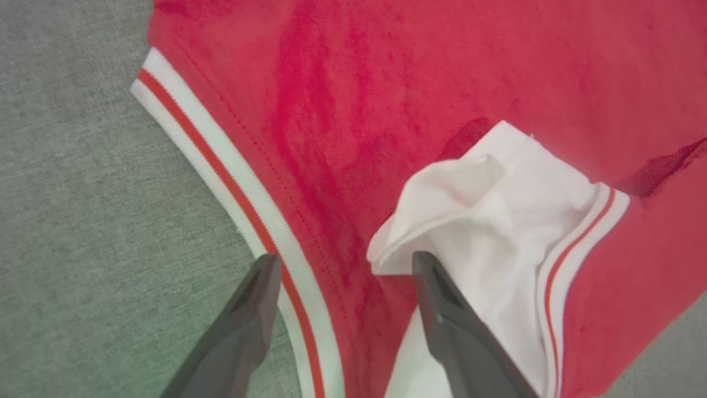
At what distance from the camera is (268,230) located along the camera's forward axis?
12.0 cm

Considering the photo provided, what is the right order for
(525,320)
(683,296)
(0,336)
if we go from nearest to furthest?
(0,336)
(525,320)
(683,296)

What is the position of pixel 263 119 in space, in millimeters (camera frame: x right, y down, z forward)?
(-31, -27, 120)

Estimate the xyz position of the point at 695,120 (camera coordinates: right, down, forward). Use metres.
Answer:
(0.200, -0.046, 0.196)

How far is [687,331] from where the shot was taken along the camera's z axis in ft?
0.653

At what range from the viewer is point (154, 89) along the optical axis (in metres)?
0.116

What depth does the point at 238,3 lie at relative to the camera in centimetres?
12.3

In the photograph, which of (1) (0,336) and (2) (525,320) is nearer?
(1) (0,336)

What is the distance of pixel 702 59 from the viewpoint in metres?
0.204

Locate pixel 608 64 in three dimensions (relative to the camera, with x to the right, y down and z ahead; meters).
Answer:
(0.132, -0.070, 0.178)

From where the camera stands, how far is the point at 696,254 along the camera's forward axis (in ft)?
0.593

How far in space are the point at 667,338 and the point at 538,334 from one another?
0.124 metres

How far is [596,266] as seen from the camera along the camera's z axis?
0.157 m

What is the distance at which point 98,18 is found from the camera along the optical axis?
4.61 inches

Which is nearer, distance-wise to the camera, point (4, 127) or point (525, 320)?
point (4, 127)

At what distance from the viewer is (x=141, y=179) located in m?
0.113

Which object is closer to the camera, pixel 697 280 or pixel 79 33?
pixel 79 33

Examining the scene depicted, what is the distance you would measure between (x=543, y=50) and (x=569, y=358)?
5.72 inches

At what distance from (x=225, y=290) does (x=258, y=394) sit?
0.130ft

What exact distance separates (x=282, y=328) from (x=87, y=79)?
0.349 ft

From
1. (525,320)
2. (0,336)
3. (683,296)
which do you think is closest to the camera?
(0,336)

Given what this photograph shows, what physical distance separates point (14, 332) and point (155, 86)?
90mm

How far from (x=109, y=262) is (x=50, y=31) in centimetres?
7.9
